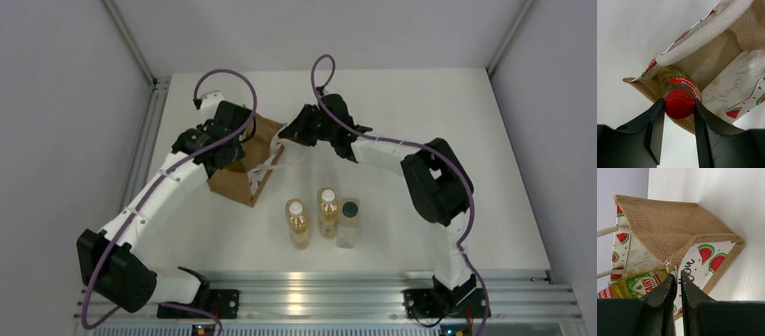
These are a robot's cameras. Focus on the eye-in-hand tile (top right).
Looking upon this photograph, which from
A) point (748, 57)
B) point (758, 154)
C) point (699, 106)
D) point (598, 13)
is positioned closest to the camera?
point (758, 154)

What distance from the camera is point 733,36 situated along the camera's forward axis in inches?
12.33

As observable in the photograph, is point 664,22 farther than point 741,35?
Yes

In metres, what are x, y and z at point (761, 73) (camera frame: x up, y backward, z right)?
(0.017, -0.221, 0.129)

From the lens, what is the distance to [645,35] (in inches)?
12.99

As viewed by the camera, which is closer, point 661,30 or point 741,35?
point 741,35

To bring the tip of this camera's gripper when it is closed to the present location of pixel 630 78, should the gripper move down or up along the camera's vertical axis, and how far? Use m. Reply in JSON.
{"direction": "up", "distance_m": 0.026}

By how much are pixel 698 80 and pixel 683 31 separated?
124 millimetres

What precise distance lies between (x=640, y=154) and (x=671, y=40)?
30.2cm

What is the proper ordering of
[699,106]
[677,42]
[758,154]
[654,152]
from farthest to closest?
1. [677,42]
2. [699,106]
3. [654,152]
4. [758,154]

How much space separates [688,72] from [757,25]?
0.539 feet

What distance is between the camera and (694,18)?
12.89 inches

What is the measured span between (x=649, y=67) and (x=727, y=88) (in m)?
0.159

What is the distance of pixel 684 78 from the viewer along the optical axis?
0.176 metres

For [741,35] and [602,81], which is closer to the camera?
[741,35]

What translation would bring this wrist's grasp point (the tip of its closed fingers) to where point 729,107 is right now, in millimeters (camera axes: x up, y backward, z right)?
(-17, -67, 78)

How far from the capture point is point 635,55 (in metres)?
0.333

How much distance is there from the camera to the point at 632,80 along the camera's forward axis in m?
0.182

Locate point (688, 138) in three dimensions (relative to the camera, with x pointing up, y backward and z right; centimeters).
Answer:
(-13.8, -34.6, 1.9)

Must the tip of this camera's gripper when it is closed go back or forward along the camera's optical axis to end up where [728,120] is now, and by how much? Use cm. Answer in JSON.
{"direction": "forward", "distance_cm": 5.1}

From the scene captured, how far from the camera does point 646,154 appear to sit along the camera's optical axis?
69mm

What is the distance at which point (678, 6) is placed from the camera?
32.6cm

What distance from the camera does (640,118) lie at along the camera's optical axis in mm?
90

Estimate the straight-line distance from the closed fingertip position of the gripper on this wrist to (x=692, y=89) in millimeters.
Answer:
28

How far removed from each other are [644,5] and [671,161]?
1.295ft

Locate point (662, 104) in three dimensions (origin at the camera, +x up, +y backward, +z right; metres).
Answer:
(-0.018, -0.125, -0.017)

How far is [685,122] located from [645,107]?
0.176 meters
